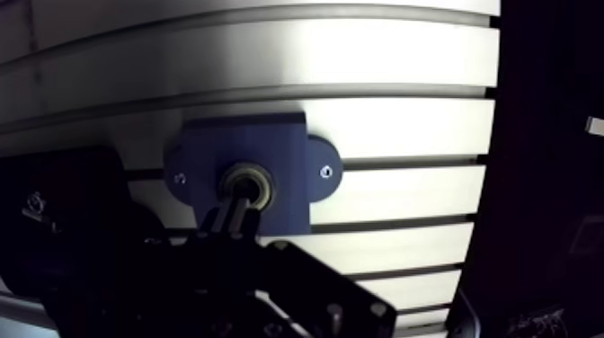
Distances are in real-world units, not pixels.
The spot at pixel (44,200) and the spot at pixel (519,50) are 143.1 centimetres apart.
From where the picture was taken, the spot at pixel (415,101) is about 21.0 centimetres away.
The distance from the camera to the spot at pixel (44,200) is 22.6 centimetres.
